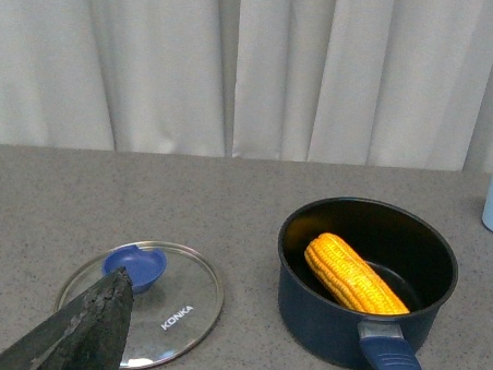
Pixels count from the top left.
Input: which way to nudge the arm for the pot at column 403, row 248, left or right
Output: right
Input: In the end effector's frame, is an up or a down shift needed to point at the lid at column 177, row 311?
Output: down
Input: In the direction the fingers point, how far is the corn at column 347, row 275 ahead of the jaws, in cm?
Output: 25.1
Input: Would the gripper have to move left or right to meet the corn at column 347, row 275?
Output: right
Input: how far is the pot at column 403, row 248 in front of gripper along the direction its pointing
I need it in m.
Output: 0.317
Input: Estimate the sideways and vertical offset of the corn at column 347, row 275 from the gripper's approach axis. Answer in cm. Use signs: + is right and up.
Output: [6.5, -20.4]
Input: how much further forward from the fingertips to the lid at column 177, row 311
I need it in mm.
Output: 253
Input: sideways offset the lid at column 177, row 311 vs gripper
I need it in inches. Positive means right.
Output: -4.1
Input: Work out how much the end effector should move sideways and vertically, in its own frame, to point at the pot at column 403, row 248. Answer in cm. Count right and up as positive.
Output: [13.9, -21.9]
